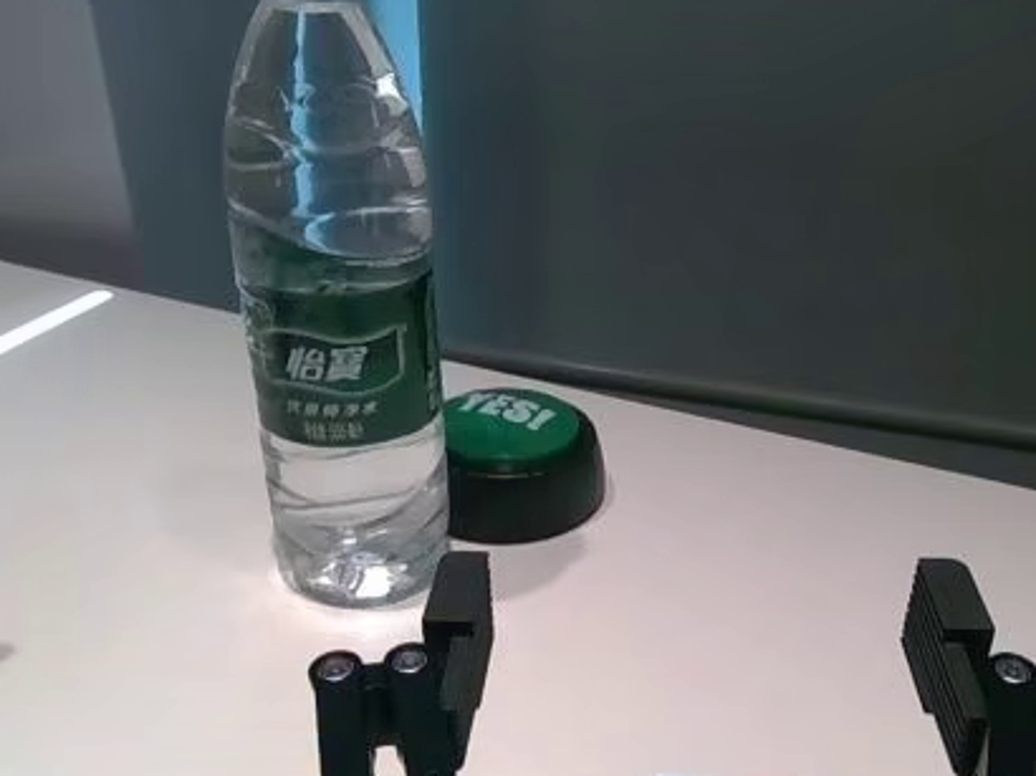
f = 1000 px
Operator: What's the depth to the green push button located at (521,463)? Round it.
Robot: 0.40 meters.
